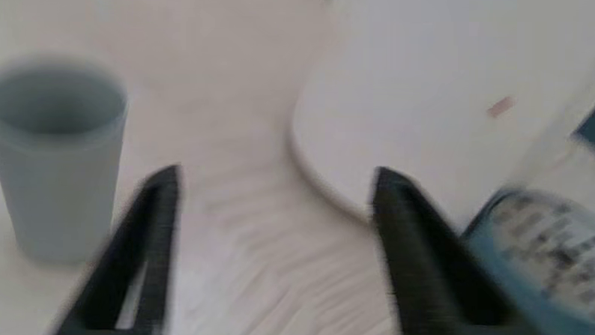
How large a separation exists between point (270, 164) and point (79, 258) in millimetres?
195

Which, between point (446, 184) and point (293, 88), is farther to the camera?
point (293, 88)

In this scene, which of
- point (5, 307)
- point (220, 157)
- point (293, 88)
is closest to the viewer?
point (5, 307)

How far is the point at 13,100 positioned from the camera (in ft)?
0.846

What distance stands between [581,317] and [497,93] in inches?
6.23

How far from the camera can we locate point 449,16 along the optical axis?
1.011ft

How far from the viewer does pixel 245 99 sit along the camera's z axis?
512 millimetres

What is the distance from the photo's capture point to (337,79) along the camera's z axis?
1.243ft

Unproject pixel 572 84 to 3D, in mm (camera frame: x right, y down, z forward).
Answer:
(162, -49, 320)

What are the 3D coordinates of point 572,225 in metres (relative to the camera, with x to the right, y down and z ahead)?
(0.210, 0.046, 0.406)

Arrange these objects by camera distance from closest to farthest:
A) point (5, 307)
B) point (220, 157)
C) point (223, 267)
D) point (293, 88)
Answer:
point (5, 307) → point (223, 267) → point (220, 157) → point (293, 88)

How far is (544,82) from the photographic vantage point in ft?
1.034

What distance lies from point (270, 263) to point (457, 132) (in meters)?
0.155

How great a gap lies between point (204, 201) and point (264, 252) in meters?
0.064

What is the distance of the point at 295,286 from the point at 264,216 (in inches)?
2.70

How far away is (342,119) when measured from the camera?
0.382 metres

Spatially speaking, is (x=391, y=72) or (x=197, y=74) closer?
(x=391, y=72)

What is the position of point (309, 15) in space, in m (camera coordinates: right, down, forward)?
(0.015, -0.221, 0.737)

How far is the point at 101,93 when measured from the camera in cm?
28.2

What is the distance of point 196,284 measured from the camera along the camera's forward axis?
0.319 metres

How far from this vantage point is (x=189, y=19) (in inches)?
24.36

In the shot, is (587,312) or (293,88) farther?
(293,88)

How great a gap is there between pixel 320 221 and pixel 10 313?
0.781 feet
